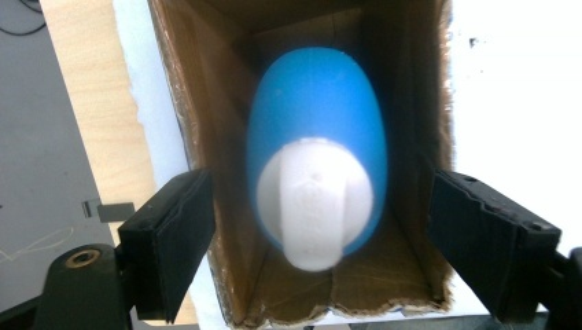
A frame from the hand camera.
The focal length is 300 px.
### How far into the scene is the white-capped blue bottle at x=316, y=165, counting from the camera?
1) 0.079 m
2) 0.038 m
1

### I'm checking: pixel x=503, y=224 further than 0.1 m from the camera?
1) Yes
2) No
2

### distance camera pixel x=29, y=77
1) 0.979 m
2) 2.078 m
1

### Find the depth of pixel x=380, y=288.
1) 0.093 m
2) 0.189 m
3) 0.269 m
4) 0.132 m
4

